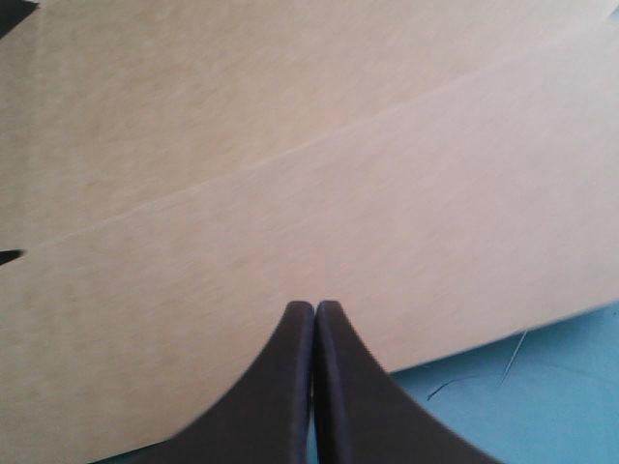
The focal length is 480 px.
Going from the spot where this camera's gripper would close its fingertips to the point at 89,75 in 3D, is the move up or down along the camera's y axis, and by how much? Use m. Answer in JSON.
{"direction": "up", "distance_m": 0.122}

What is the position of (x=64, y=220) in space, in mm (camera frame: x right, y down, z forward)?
(-138, 6, 273)

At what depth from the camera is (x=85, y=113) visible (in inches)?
12.14

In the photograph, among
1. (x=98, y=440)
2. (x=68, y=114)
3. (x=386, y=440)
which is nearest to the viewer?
(x=386, y=440)

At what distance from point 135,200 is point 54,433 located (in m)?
0.122

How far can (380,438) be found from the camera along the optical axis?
0.065 metres

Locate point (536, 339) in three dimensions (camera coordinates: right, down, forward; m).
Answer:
(0.110, 0.063, 0.232)

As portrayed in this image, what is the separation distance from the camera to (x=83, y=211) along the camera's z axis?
27.5 cm

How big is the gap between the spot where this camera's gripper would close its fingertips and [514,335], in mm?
151

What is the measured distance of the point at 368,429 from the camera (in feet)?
0.222

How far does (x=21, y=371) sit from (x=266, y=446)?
22.4cm

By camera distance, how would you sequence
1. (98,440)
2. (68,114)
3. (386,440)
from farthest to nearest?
(68,114), (98,440), (386,440)

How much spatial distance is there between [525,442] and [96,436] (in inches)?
7.50

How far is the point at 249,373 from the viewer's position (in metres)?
0.084

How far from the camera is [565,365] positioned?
225mm

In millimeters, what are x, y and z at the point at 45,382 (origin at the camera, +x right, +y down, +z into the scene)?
(-126, 83, 232)

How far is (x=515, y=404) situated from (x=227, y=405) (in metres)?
0.187

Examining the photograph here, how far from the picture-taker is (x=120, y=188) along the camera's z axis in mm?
280

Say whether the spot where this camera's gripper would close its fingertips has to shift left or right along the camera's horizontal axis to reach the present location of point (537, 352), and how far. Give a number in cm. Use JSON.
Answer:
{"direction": "right", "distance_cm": 10.7}

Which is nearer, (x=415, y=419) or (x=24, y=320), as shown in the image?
(x=415, y=419)

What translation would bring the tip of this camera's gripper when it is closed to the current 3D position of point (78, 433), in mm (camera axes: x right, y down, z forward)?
(-106, 70, 97)

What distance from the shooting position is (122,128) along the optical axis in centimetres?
30.1

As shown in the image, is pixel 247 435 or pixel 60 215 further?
pixel 60 215

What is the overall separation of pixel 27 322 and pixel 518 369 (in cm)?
24.4

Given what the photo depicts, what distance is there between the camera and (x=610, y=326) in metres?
0.233

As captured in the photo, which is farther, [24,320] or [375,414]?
[24,320]

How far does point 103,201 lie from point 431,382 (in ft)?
0.663
